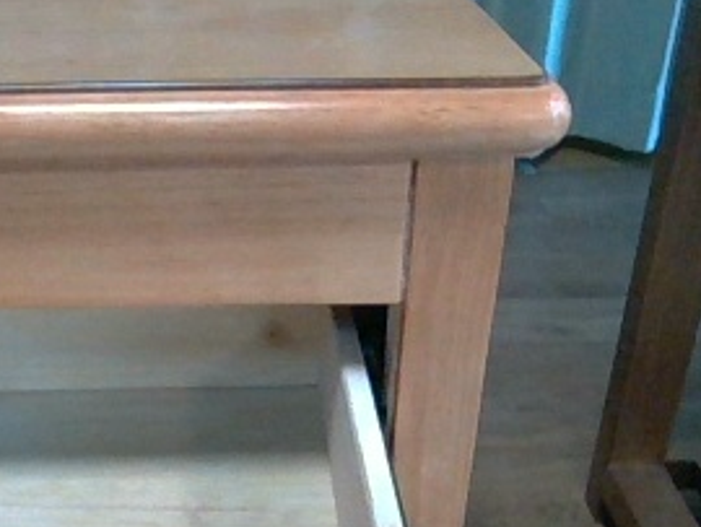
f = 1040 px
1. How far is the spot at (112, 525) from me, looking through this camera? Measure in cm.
44.9 cm
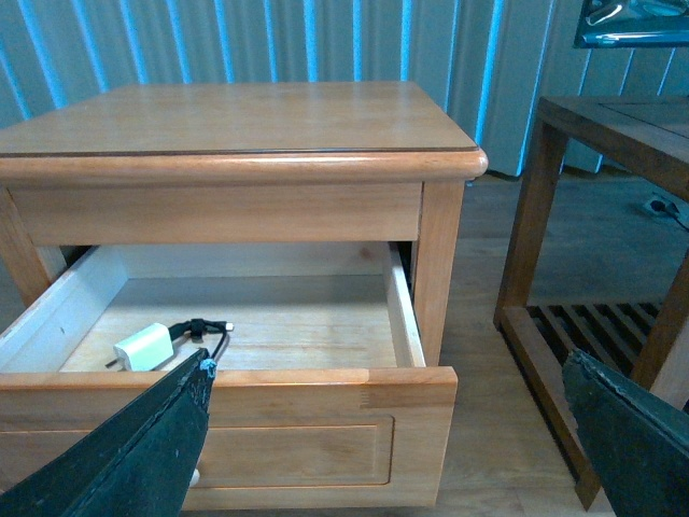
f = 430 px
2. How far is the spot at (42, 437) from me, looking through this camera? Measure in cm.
29.1 cm
